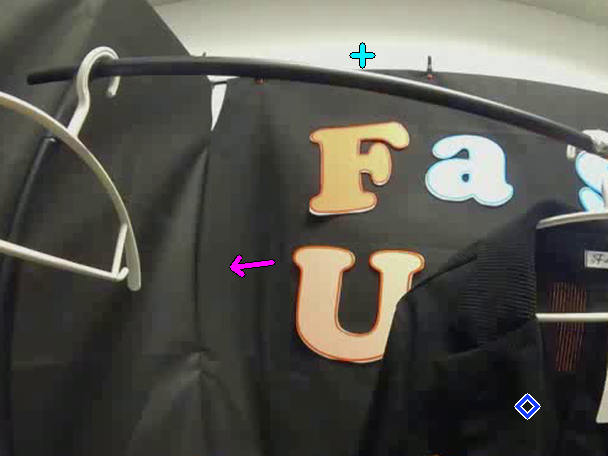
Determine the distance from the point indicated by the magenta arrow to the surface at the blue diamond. Roughly 954 mm.
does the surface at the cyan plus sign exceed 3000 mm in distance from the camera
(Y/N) N.
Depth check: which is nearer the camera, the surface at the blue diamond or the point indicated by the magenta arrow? The surface at the blue diamond.
